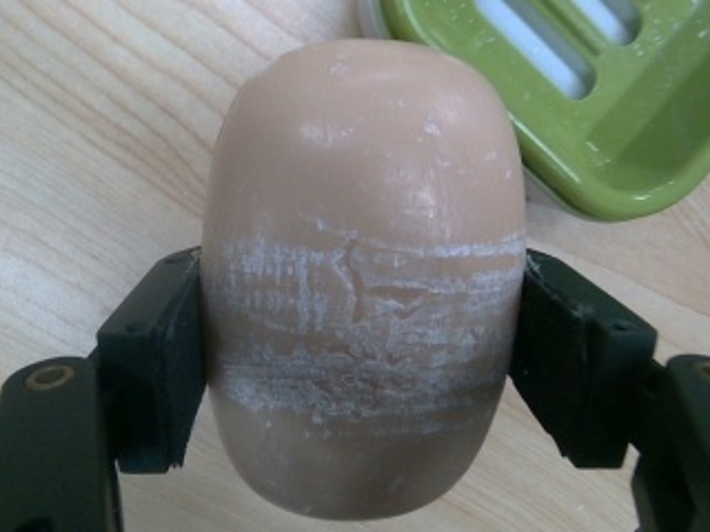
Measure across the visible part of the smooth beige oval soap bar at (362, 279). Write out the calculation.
Actual span ≈ 5.1 cm
Endpoints: (200, 265), (518, 294)
Span in the image = sqrt((518 - 200)^2 + (294 - 265)^2) = 319 px
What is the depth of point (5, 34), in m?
0.12
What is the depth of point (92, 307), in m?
0.15
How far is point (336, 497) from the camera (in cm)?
7.8
